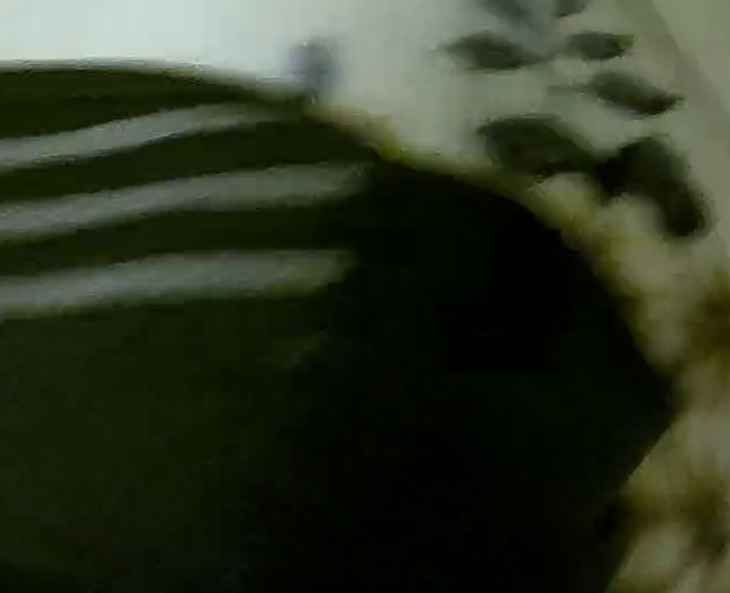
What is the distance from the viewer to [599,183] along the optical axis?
14.8 cm

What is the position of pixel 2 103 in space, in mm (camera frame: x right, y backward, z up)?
(-82, -145, 50)

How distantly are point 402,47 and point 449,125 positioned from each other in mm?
24

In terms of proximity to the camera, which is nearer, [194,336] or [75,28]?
[194,336]

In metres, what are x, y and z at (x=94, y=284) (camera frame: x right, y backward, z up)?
(-0.051, -0.126, 0.004)

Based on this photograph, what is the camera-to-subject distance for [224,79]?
0.505 ft

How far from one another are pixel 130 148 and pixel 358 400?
0.233 ft

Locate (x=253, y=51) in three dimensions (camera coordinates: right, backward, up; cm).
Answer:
(-2.4, -15.7, 6.0)

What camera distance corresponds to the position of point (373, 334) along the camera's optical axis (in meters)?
0.126

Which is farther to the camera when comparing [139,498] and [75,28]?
[75,28]

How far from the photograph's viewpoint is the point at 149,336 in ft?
0.403

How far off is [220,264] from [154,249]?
0.013 metres

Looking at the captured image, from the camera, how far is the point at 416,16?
163 millimetres

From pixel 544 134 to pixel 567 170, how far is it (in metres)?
0.010

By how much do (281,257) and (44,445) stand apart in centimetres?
5.6

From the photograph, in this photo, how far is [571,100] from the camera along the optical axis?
0.511 feet

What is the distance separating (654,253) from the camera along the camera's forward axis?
0.469 feet

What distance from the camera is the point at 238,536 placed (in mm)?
110

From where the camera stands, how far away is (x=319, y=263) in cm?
13.1
